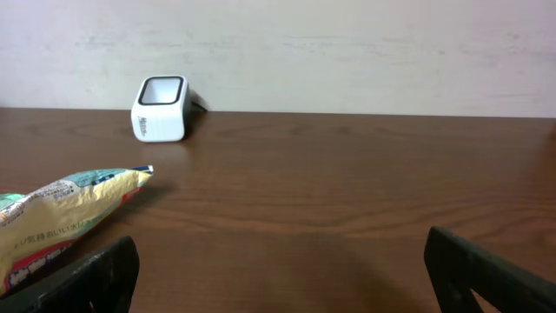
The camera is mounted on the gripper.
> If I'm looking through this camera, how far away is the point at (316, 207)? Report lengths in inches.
13.7 in
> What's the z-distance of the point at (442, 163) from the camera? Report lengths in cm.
42.9 cm
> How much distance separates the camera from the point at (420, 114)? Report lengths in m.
0.590 m
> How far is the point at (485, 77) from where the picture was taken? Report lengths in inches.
21.3 in
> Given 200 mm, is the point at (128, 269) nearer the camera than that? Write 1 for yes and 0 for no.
1
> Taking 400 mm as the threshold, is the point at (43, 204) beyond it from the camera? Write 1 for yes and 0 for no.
0
